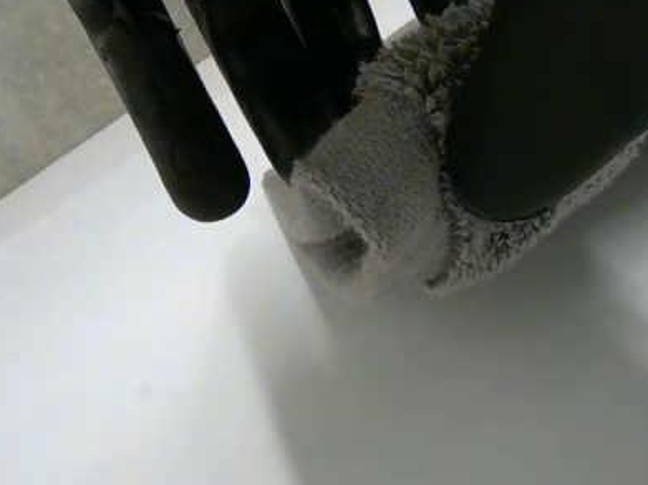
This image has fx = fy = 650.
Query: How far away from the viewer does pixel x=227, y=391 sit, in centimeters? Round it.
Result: 21
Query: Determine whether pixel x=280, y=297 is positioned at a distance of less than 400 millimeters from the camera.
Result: yes
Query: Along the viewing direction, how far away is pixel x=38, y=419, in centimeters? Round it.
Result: 26
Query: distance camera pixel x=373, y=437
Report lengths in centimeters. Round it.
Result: 16
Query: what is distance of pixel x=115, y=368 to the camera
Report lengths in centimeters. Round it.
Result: 26
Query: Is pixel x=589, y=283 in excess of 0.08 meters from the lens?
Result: yes
